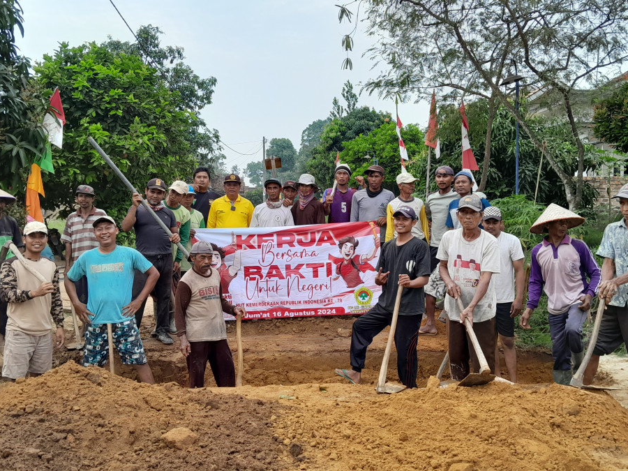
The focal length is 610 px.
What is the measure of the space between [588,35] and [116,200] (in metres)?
8.34

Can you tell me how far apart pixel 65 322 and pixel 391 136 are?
67.9 ft

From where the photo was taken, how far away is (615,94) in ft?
30.1

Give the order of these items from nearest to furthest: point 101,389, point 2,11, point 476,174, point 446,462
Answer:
point 446,462
point 101,389
point 2,11
point 476,174

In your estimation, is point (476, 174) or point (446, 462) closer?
point (446, 462)

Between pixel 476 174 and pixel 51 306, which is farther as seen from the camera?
pixel 476 174

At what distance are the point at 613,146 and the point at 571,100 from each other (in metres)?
1.69

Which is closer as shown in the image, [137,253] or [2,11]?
[137,253]

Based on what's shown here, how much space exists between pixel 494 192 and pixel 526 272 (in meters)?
6.10

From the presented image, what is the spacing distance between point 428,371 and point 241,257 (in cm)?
305

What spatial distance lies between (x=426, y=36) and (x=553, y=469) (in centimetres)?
749

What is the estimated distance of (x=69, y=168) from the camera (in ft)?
34.0

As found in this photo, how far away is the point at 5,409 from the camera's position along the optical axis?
4218mm

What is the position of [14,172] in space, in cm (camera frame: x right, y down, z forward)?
(-378, -79, 773)

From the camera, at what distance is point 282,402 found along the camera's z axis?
4.67 m

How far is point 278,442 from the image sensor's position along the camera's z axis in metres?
3.89

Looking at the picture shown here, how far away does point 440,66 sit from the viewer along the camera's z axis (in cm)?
976

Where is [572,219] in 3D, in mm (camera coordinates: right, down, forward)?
(2260, -140, 5301)

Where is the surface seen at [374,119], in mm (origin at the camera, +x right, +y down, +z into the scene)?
(3185, -6099, 32062)

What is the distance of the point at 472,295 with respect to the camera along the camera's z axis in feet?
17.6

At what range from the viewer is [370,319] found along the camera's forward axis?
588 cm

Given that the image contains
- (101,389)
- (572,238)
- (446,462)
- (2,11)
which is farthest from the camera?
(2,11)

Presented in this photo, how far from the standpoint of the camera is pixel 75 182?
10.8 m
